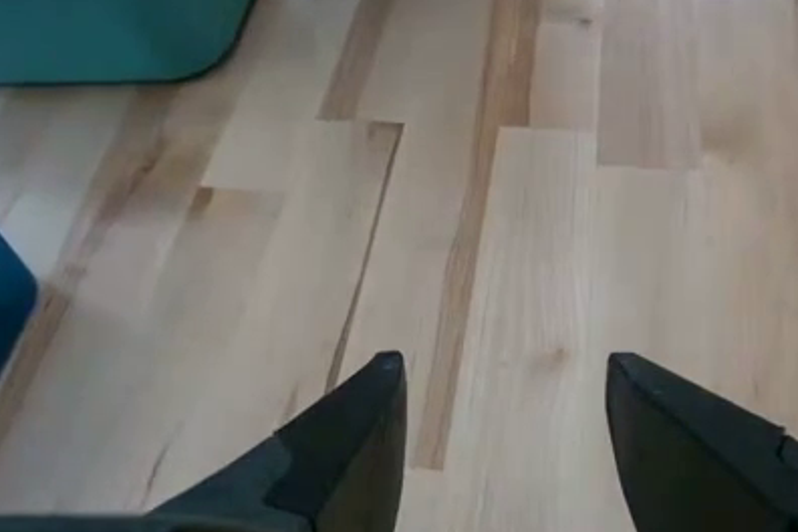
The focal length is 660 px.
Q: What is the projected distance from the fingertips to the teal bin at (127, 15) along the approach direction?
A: Approx. 21.2cm.
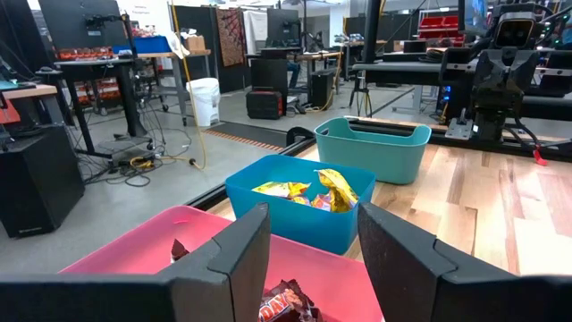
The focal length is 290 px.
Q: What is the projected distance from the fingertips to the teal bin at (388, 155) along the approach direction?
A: Approx. 36.3cm.
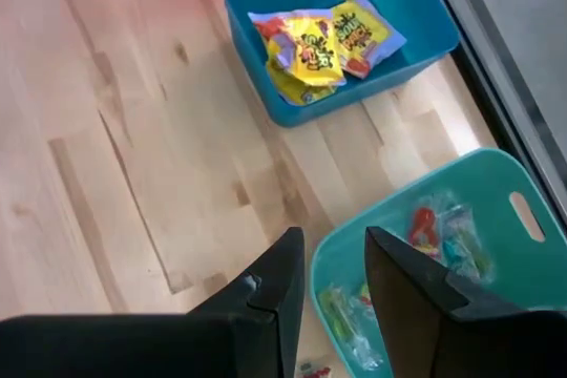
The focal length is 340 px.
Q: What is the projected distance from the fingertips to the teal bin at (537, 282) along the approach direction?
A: Approx. 14.9cm.
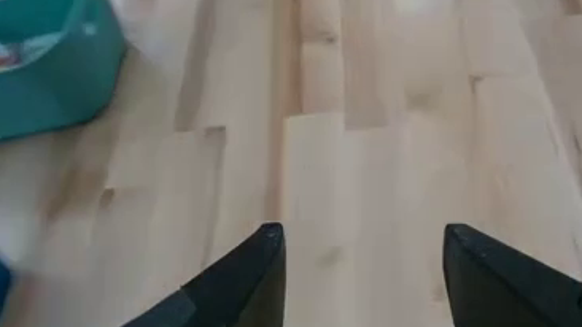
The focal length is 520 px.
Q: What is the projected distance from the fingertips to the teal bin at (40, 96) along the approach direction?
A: Approx. 26.2cm.
